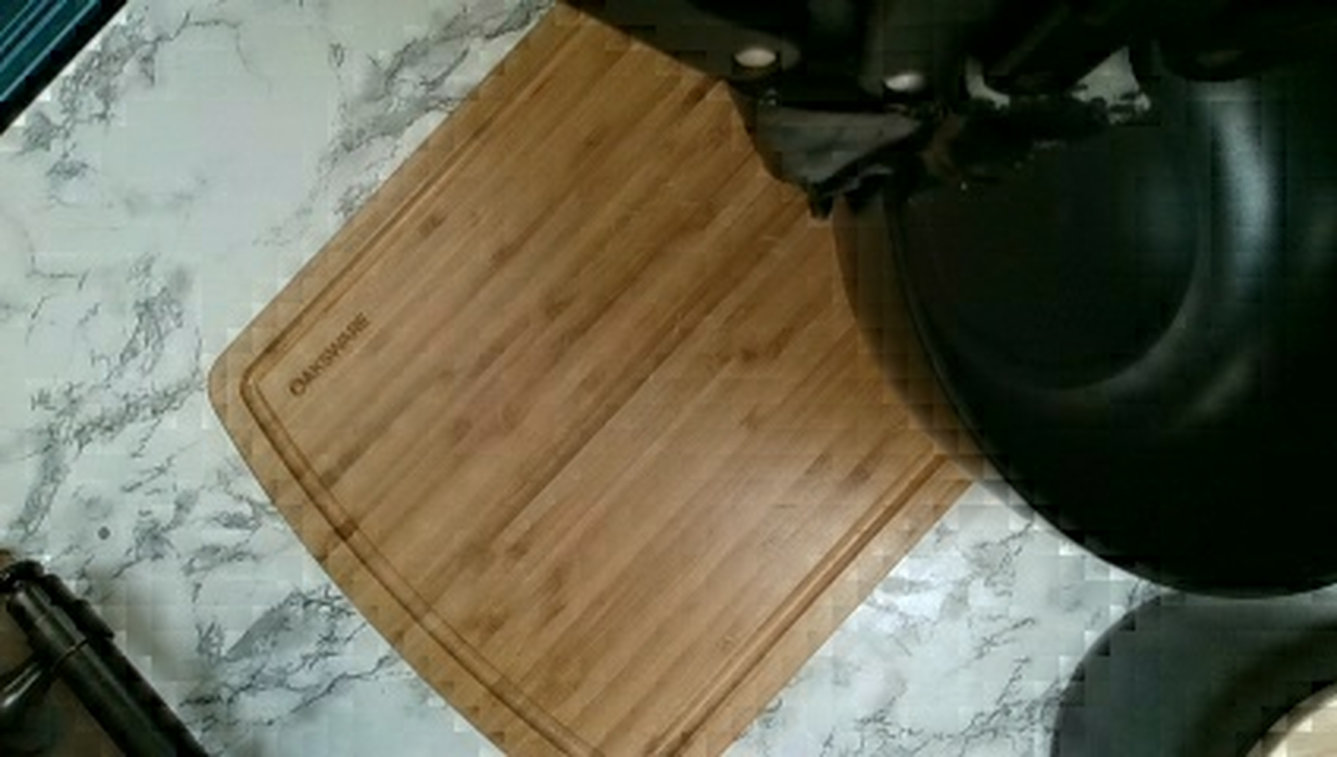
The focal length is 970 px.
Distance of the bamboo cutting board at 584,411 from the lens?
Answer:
17.6in, roughly.
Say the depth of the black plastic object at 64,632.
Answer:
Depth: 15.9in.
